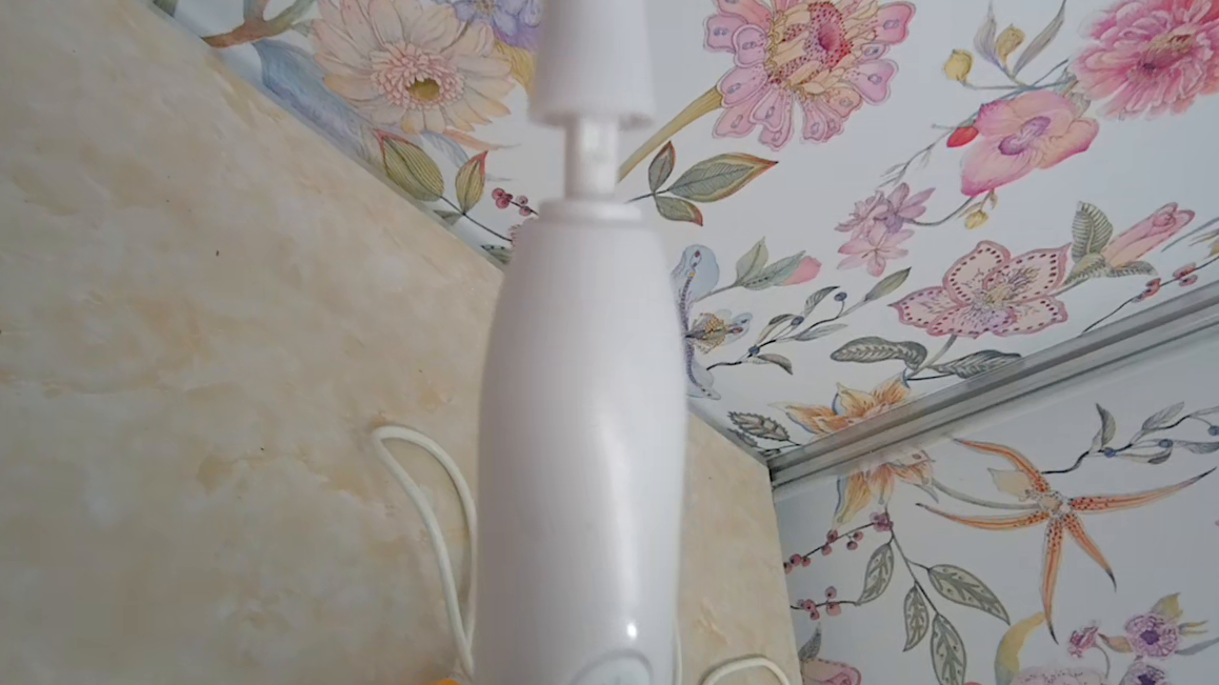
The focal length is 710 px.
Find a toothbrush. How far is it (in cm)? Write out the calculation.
Position in the image: (584, 396)
Endpoints: (480, 421), (684, 428)
Size in the image = sqrt((684 - 480)^2 + (428 - 421)^2) = 204 px
Real size ≈ 2.0 cm
Depth = focal length * real size / size in the image = 710 * 2.0 / 204 = 7.0 cm
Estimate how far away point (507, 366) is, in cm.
6.9
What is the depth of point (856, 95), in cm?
52.5
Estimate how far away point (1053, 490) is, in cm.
74.1
